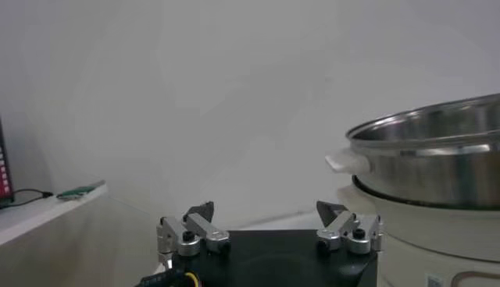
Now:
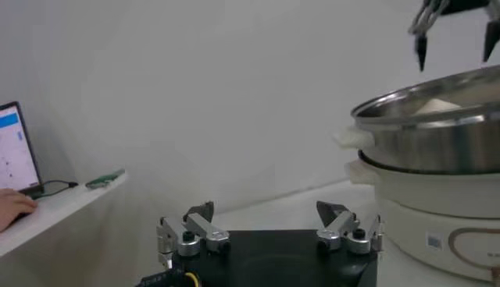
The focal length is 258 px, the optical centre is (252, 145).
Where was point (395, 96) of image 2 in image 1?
[393, 119]
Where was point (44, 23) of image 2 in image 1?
[36, 26]
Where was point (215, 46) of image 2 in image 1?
[209, 59]
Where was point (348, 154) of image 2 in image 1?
[341, 179]
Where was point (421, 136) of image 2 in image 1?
[420, 163]
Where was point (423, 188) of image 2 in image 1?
[422, 222]
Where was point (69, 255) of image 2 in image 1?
[37, 271]
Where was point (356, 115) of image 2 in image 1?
[351, 137]
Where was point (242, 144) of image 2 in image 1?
[232, 161]
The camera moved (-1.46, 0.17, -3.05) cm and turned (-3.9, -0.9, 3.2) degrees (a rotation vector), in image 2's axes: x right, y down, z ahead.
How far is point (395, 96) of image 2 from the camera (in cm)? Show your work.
In image 1: (393, 119)
Lens distortion: small
Without the rotation = (393, 119) rotated by (3.9, 0.9, -3.2) degrees = (398, 93)
Parallax in x = 398 - 395 = 3 px, too small to triangulate
Estimated depth ~ 48.1 cm
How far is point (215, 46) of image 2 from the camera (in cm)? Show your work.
In image 1: (209, 59)
Lens distortion: small
Without the rotation = (209, 59) rotated by (3.9, 0.9, -3.2) degrees = (207, 42)
Parallax in x = 207 - 215 = -8 px, too small to triangulate
Estimated depth ~ 66.3 cm
